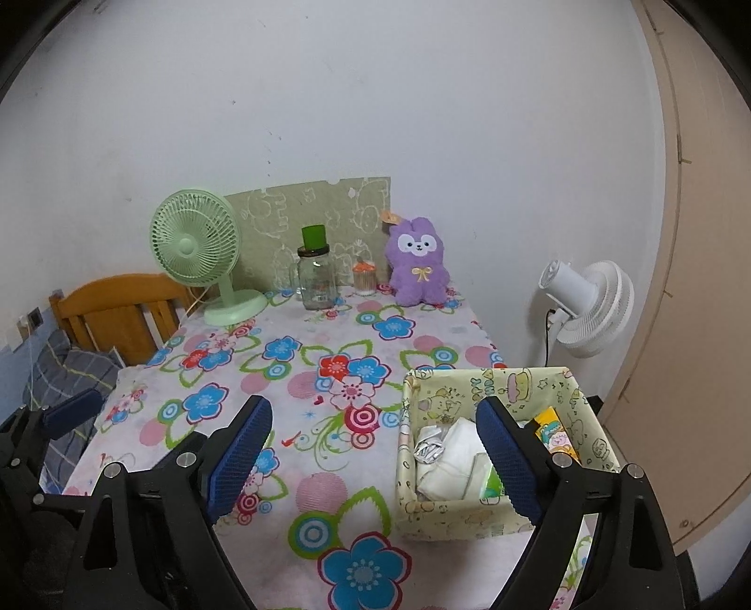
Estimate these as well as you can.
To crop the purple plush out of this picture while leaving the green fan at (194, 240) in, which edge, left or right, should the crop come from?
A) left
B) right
B)
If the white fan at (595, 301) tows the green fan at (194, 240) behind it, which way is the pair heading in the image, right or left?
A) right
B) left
A)
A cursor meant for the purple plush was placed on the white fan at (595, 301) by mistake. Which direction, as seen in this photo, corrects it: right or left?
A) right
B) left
B)
